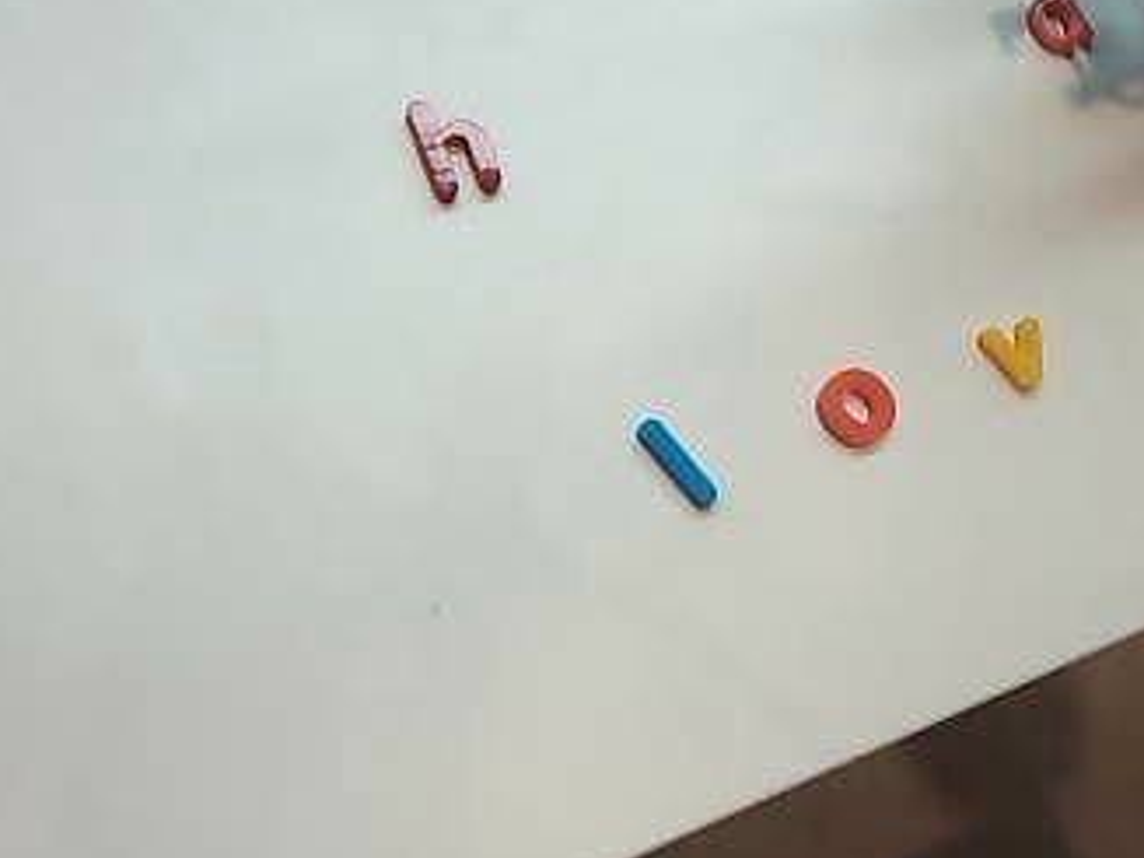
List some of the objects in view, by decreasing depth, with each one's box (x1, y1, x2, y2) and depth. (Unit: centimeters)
yellow letter v: [976, 315, 1043, 392], 52.1 cm
red letter o: [815, 368, 896, 448], 49.7 cm

